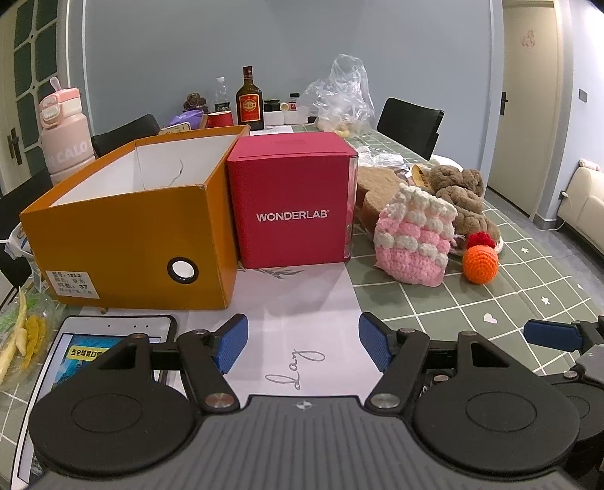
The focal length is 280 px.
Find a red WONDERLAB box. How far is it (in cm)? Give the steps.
Pixel: (295, 204)
Edge pixels: (231, 204), (355, 195)
Size in the image = √((355 − 231)² + (204 − 195)²) = 124 px
Real size ≈ 11.6 cm
Distance from the camera = focal length × real size ÷ size in the image = 280 × 11.6 ÷ 124 = 26.2 cm
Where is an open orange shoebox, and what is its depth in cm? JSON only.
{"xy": [128, 226], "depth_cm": 18.4}
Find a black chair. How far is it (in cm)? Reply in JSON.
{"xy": [410, 126], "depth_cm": 80.3}
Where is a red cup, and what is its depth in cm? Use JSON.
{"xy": [220, 120], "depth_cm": 82.6}
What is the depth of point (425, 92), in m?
1.109
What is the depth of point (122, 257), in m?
0.199
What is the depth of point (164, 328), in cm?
21.1
